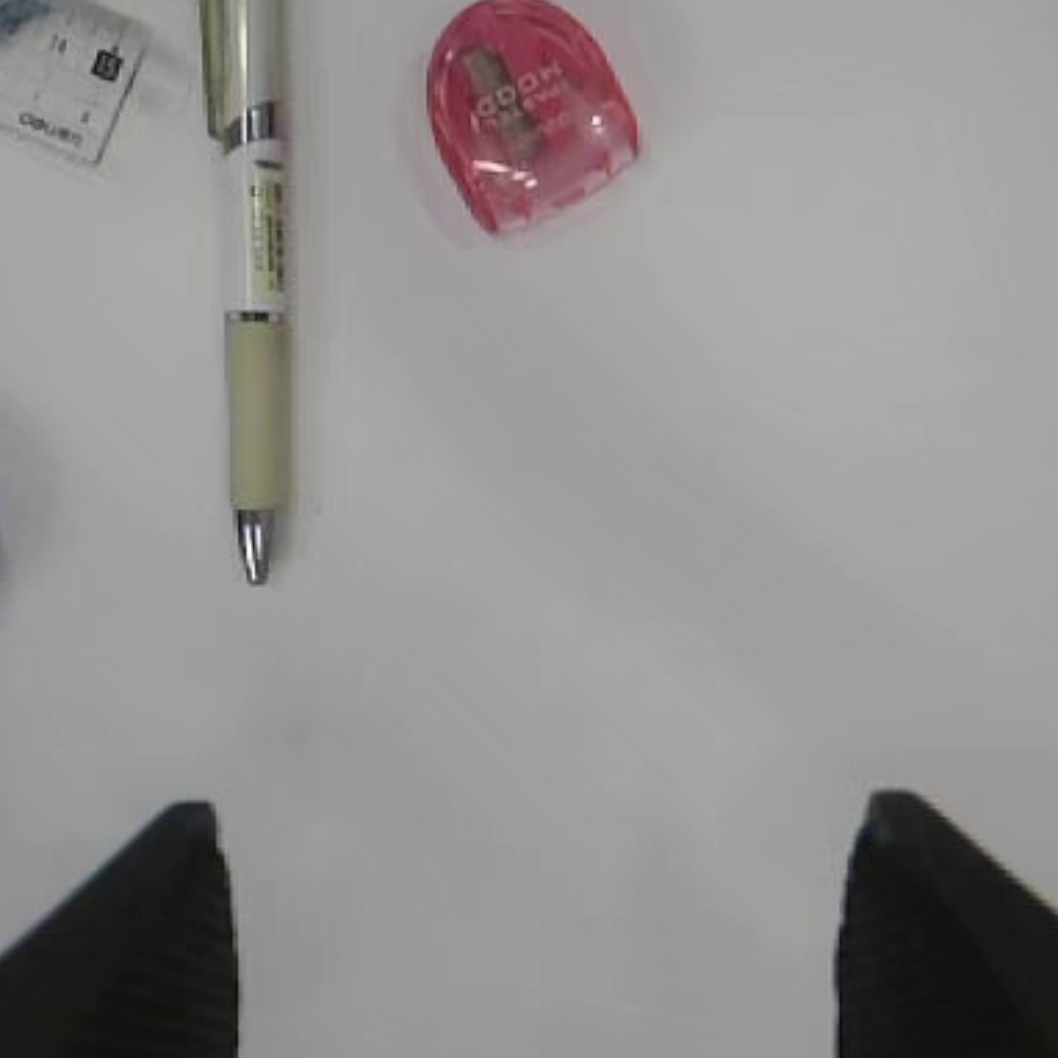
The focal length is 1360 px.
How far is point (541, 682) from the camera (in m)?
0.292
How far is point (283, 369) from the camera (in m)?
0.279
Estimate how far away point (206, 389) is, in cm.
28.2
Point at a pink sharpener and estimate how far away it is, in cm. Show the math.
Location: (533, 109)
Opposite edges: (474, 7), (571, 203)
Size in pixels = √((571 − 474)² + (203 − 7)²) = 219 px
Physical size ≈ 4.1 cm
Distance from the camera = focal length × physical size / size in pixels = 1360 × 4.1 / 219 = 25.5 cm
